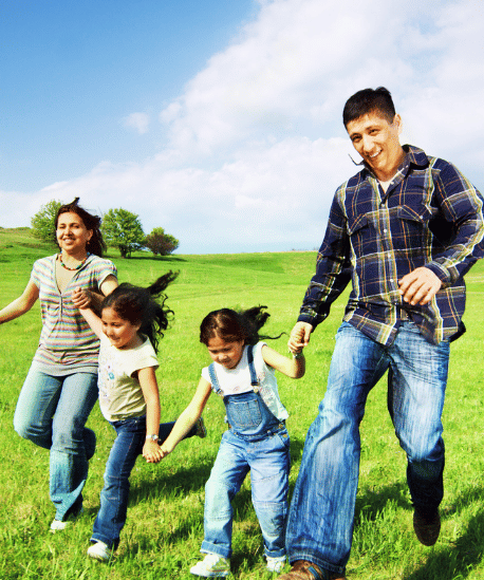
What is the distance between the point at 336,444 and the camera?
3.12 meters

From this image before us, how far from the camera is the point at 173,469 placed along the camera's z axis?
17.9 ft

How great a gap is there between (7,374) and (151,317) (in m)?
7.19

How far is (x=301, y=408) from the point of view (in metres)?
7.67

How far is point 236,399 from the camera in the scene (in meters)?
4.01

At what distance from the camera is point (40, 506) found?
15.1 ft

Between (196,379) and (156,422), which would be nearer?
(156,422)

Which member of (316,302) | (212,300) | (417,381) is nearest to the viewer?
(417,381)

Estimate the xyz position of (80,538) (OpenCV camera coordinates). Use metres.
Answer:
(-1.27, 1.96, 3.96)

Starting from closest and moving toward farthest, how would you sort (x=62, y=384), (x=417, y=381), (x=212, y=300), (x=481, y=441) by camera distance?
(x=417, y=381) < (x=62, y=384) < (x=481, y=441) < (x=212, y=300)

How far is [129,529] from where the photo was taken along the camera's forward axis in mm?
4215

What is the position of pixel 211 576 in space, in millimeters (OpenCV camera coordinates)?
(-211, 2008, 3533)

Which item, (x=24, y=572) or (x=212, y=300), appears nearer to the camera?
(x=24, y=572)

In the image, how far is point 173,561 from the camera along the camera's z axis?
3714 mm

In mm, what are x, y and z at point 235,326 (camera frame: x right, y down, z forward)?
(-55, 296, 4010)

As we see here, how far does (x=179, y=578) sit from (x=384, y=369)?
206 centimetres

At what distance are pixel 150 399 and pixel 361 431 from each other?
361 cm

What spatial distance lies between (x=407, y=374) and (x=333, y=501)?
37.7 inches

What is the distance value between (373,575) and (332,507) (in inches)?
37.7

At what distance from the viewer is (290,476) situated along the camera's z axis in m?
5.27

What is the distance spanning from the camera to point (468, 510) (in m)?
4.45

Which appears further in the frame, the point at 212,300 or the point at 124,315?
the point at 212,300

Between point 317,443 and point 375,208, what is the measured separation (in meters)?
1.69
